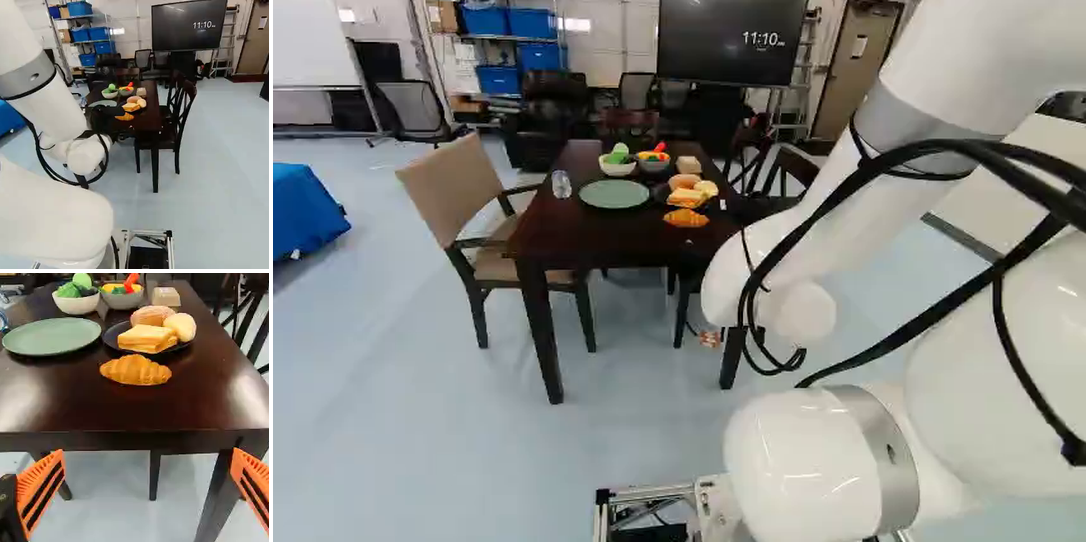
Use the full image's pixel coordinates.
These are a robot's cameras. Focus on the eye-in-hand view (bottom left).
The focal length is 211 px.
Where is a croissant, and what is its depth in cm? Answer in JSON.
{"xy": [136, 370], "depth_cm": 39.8}
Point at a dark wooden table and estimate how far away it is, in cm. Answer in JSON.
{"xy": [210, 392], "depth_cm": 39.3}
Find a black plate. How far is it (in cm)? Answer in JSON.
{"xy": [110, 335], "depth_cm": 58.0}
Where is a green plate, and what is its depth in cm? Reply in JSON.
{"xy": [52, 337], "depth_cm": 57.7}
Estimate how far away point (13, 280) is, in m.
3.311
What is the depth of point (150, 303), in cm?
86.0
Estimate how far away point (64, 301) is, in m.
0.700
